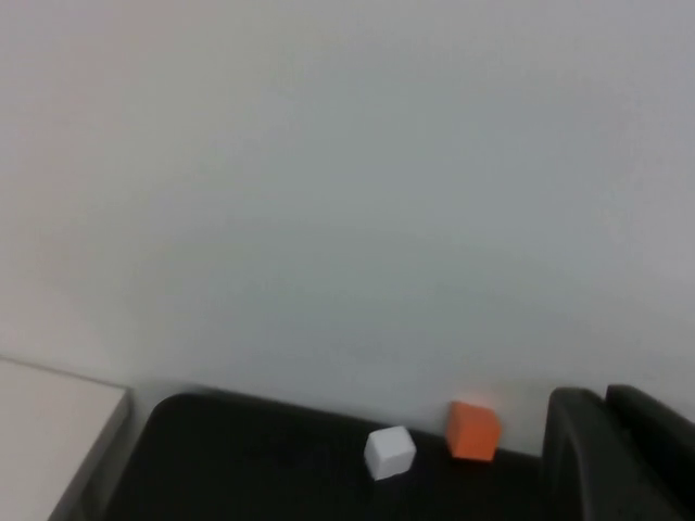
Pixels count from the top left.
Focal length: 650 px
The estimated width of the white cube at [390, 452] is 2 inches.
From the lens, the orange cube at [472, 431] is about 24 inches away.
